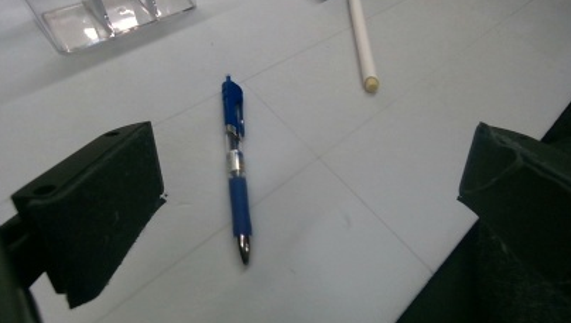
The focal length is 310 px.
Question: the spot at pixel 291,274 or the spot at pixel 482,54 nearer to camera
Answer: The spot at pixel 291,274.

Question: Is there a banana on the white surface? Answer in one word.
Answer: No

Question: In terms of depth, which comes first from the camera: the spot at pixel 48,20 or the spot at pixel 293,237?
Answer: The spot at pixel 293,237.

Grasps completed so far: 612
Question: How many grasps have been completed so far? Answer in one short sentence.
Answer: 612 grasps have been completed so far.

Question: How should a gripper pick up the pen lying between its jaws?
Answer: Close the jaws gently around the middle of the barrel and lift it straight up.

Question: What distance separates the blue pen seen at 233,178 from the camera?
Answer: Approx. 0.196 metres.

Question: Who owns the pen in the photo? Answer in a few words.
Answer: Can't tell from the photo.

